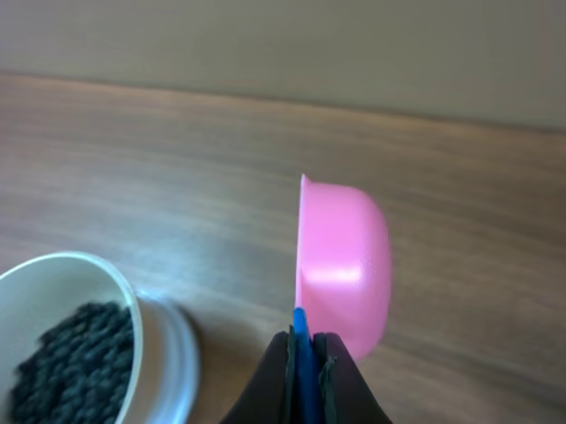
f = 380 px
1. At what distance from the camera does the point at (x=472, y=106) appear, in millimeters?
~357 millimeters
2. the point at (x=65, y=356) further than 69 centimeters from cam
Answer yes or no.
no
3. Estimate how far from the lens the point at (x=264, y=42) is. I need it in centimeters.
~38.3 centimeters
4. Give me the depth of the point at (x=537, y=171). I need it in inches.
~12.9 inches
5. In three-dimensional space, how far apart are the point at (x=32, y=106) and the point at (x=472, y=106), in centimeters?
~58.4 centimeters
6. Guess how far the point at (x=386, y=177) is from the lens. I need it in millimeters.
~367 millimeters
